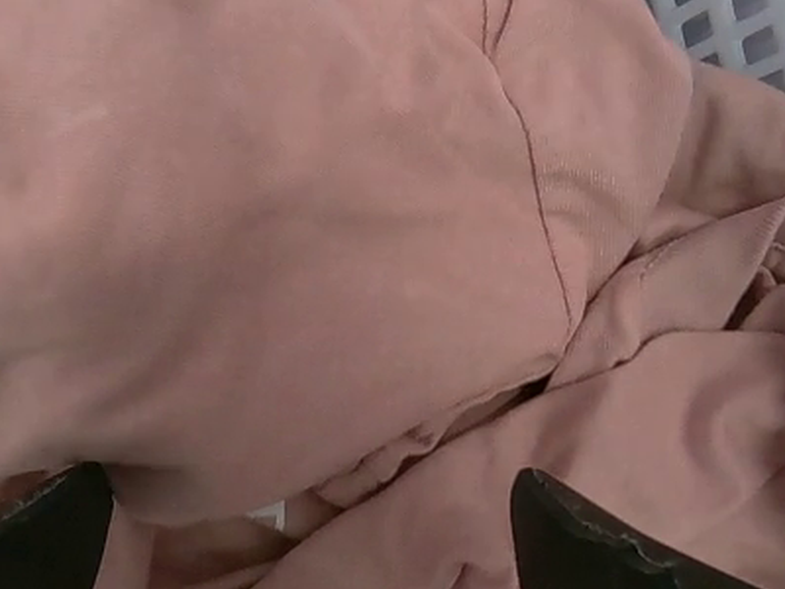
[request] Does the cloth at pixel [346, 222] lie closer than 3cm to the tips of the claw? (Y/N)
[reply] N
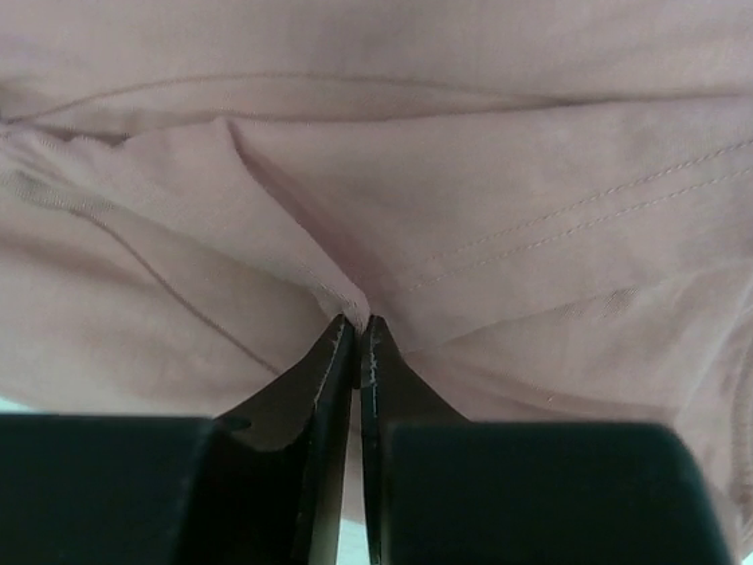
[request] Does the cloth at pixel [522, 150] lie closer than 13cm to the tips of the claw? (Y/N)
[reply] Y
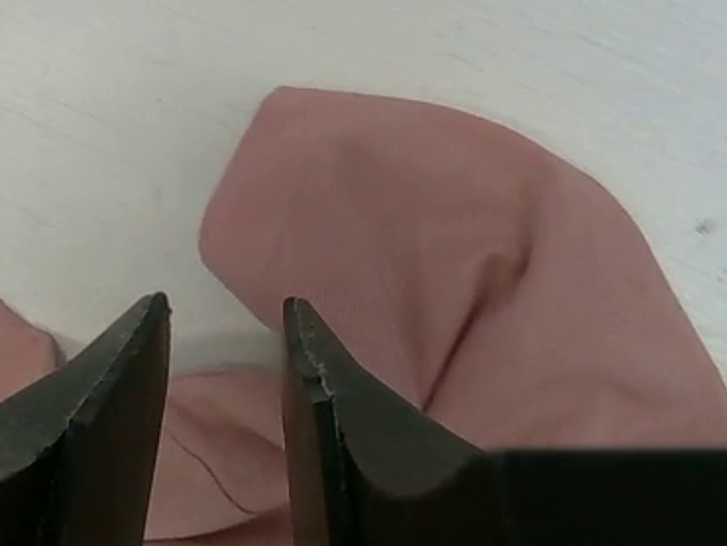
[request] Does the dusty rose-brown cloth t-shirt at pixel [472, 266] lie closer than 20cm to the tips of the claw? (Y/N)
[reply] Y
